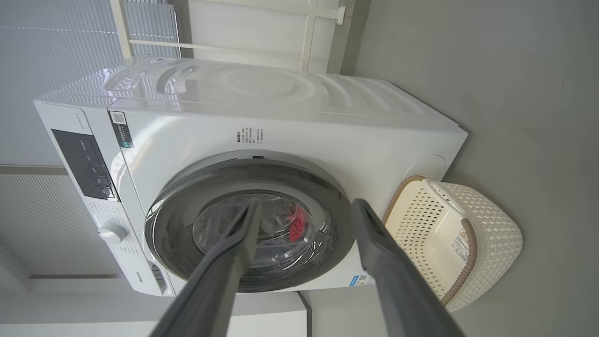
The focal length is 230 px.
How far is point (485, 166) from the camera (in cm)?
47.6
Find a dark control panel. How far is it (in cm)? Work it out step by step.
Position in the image: (84, 164)
Endpoints: (72, 132), (104, 199)
Size in the image = √((104 − 72)² + (199 − 132)²) = 74 px
Actual size ≈ 14.5 cm
Distance from the camera = focal length × actual size ÷ size in the image = 230 × 14.5 ÷ 74 = 45.1 cm
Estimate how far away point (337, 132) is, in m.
0.440
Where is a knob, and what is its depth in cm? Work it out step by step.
Position in the image: (112, 231)
Endpoints: (103, 224), (121, 241)
Size in the image = √((121 − 103)² + (241 − 224)²) = 25 px
Actual size ≈ 5.4 cm
Distance from the camera = focal length × actual size ÷ size in the image = 230 × 5.4 ÷ 25 = 49.7 cm
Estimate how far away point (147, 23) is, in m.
1.195
